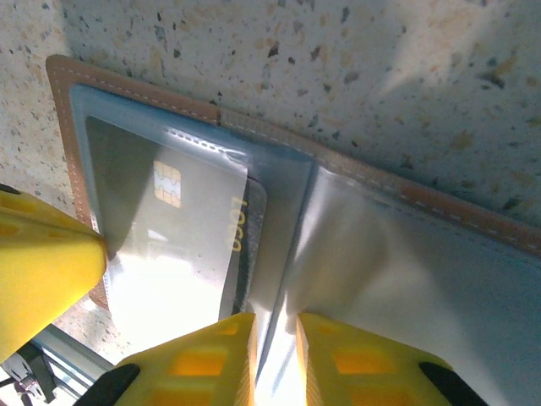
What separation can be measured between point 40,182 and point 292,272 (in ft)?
0.394

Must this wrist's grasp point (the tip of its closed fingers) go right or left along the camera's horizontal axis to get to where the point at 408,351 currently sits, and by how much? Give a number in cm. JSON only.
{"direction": "right", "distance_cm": 2.6}

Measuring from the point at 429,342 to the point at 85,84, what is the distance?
0.377 feet

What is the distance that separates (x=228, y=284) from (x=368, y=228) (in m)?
0.048

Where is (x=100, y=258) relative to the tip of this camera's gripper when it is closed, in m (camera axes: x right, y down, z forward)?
(-0.058, -0.018, 0.015)

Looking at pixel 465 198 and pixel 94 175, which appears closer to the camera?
pixel 465 198

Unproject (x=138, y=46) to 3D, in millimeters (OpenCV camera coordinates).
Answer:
(-34, -40, 83)

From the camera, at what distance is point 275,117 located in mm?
73

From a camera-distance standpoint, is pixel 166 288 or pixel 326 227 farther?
pixel 166 288

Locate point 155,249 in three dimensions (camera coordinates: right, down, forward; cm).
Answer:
(-3.9, 1.4, 11.0)

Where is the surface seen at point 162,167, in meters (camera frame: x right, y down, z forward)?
(-0.030, -0.011, 0.091)

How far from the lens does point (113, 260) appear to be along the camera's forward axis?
0.127 m

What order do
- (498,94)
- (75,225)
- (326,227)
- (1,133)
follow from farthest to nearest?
(1,133), (75,225), (326,227), (498,94)

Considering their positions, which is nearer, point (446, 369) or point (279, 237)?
point (446, 369)

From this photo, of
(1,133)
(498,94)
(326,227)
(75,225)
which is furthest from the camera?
(1,133)

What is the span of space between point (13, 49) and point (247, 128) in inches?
3.64

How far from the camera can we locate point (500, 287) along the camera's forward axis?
6.2 centimetres

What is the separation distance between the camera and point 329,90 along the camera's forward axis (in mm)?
65

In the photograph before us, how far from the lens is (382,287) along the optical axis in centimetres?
7.4

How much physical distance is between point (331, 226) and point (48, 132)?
4.35 inches

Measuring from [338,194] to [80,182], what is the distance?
98 millimetres

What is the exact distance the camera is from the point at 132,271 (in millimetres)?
123

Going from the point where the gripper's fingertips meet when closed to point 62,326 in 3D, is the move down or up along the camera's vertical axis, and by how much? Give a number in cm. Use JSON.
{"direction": "down", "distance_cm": 4.2}

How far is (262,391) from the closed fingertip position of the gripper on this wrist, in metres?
0.042

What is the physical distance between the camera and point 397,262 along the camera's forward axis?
0.229 feet

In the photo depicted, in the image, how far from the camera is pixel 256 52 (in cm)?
6.9

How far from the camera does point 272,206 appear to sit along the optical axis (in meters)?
0.079
